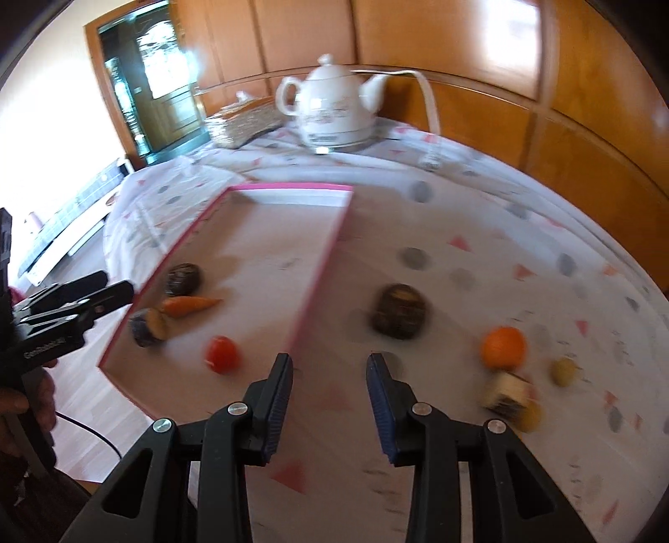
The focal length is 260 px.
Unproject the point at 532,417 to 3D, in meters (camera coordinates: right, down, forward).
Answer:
(0.149, 0.091, 0.126)

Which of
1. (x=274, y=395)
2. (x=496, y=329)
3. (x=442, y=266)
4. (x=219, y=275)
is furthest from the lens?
(x=219, y=275)

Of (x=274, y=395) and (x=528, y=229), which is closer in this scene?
(x=274, y=395)

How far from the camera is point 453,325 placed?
7.87 inches

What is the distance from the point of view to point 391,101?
1.333ft

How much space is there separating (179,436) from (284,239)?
0.239m

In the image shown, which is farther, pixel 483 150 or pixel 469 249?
pixel 483 150

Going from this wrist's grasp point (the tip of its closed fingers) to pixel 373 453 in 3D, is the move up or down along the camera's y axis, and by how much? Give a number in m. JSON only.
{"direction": "down", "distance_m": 0.073}

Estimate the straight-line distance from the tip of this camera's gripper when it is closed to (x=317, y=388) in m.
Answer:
0.062

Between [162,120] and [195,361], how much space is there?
4.420 meters

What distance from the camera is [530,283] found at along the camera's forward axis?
0.711ft

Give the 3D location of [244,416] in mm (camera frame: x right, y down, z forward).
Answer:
(-27, 40, 72)

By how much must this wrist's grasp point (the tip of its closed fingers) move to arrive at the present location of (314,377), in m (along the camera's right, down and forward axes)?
(-0.012, 0.027, 0.055)

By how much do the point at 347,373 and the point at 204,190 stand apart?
412mm

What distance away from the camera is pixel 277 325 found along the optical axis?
0.213 m

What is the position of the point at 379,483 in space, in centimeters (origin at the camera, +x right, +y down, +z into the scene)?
(3.4, 12.7, 13.3)

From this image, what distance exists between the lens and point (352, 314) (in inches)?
8.44

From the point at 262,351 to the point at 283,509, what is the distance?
126 millimetres

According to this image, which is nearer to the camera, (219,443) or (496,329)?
(219,443)

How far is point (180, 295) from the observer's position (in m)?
0.231

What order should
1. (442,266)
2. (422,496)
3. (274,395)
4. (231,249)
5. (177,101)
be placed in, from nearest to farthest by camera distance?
(422,496) → (274,395) → (442,266) → (231,249) → (177,101)

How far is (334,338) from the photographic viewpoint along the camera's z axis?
0.203m

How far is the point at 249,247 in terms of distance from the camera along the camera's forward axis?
27.9 centimetres

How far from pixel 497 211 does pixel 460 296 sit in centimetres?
14.5

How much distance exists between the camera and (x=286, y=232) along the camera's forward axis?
0.937ft

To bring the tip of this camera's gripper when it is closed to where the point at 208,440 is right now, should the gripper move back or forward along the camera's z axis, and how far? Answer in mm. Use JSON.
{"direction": "back", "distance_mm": 70}

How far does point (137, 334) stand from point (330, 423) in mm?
189
